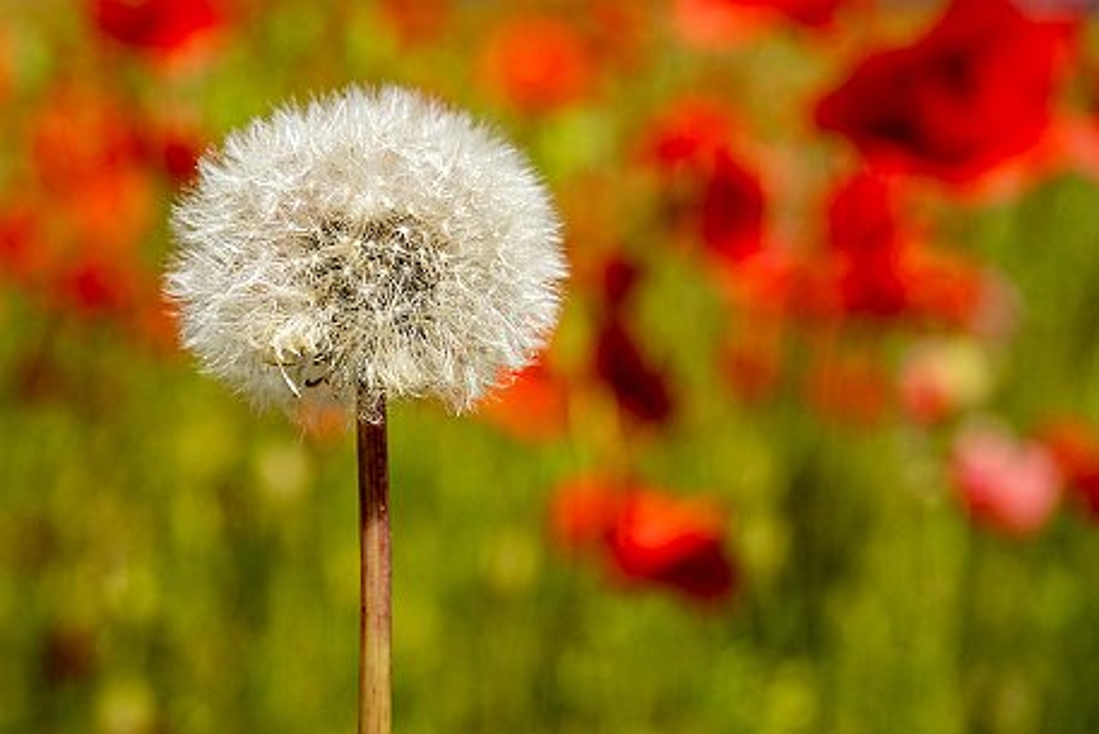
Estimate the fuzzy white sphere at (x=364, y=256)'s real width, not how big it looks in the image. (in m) 0.045 meters
